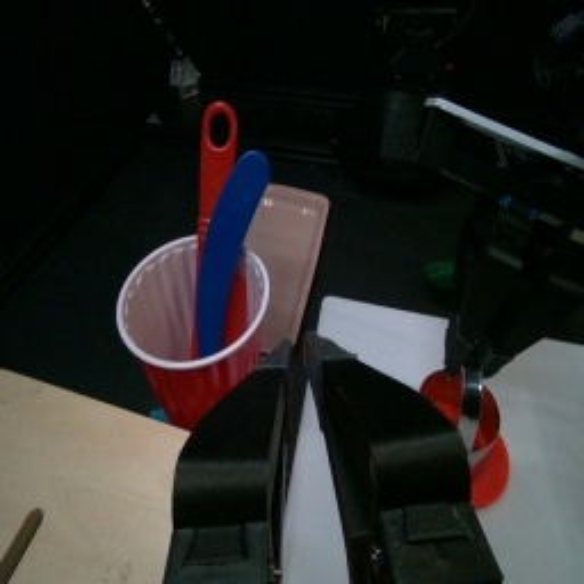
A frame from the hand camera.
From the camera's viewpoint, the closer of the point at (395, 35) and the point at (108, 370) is the point at (108, 370).
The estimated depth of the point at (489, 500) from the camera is twenty-five centimetres.
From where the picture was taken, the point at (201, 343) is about twenty-five centimetres away.
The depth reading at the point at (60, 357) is thirty-four centimetres.
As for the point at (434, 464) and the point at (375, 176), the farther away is the point at (375, 176).
